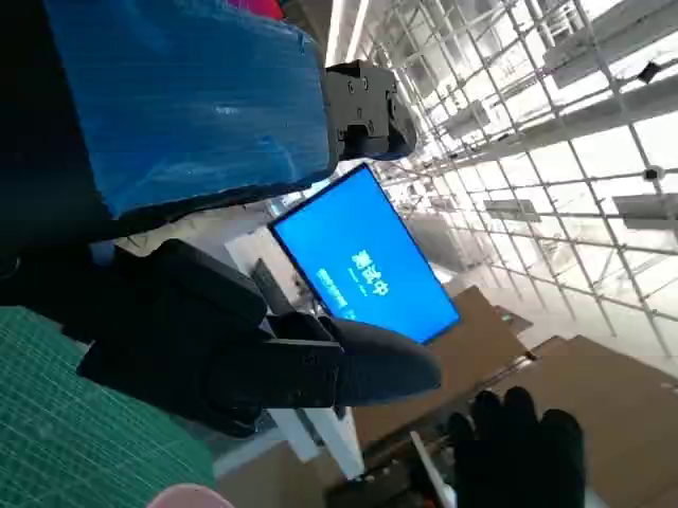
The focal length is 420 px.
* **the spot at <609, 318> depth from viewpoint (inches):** 146.2
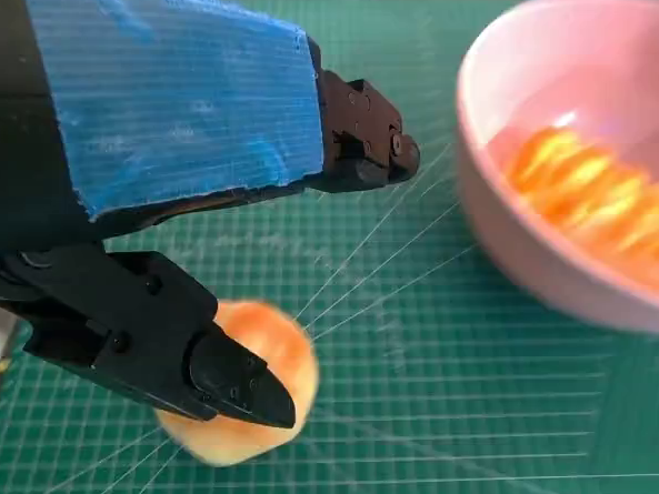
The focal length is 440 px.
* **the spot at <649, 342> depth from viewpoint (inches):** 9.7
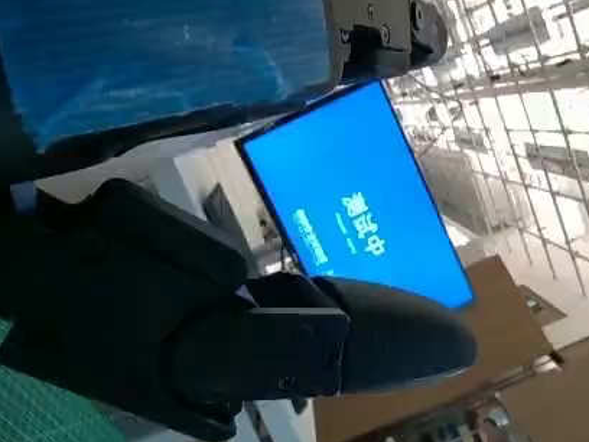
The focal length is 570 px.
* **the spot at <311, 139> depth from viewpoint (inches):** 48.6
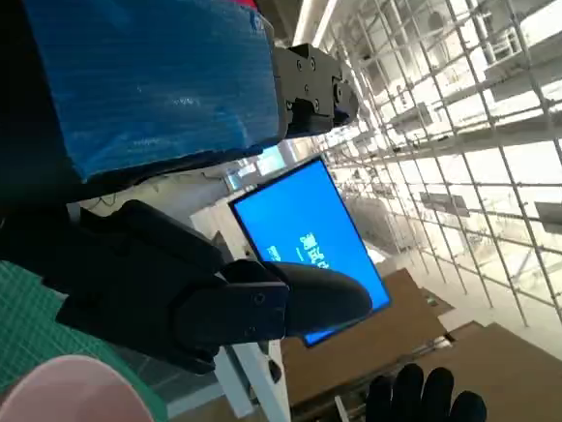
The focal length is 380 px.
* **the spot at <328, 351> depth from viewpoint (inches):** 148.0
